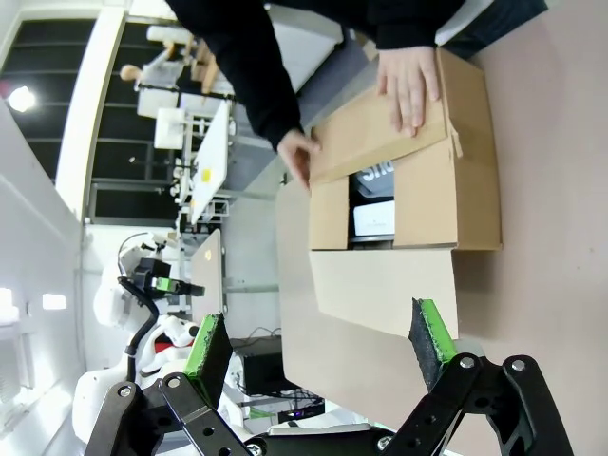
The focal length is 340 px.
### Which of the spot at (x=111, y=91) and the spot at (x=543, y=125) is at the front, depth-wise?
the spot at (x=543, y=125)

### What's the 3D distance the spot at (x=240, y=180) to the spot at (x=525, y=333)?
about 159.2 inches

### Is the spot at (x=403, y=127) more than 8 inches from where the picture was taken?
yes

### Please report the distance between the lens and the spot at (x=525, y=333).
about 14.2 inches

